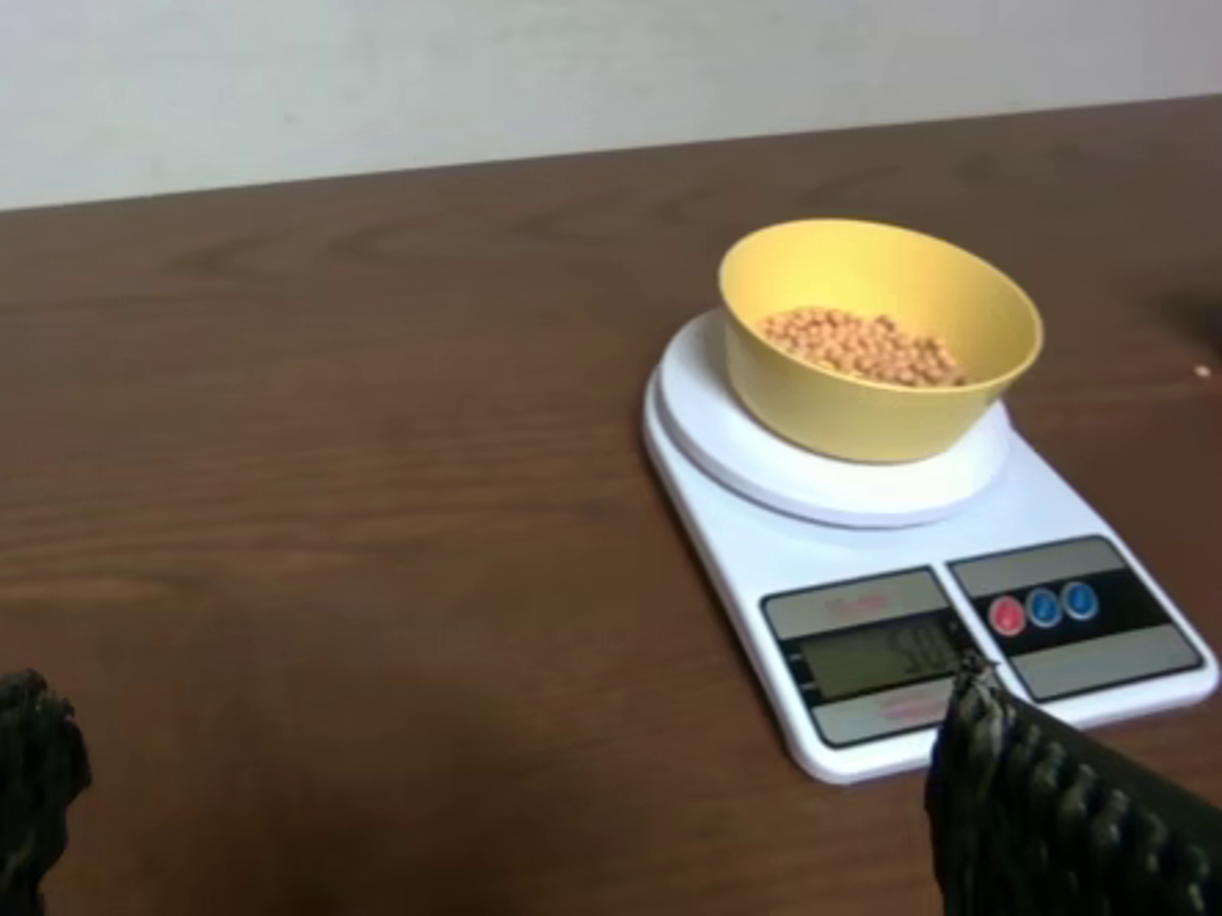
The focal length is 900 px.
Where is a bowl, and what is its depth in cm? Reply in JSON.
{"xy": [870, 269], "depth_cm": 38.7}
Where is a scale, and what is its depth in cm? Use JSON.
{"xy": [886, 566], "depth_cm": 31.9}
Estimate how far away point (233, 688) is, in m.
0.304
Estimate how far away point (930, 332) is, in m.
0.381
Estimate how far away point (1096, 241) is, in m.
0.555
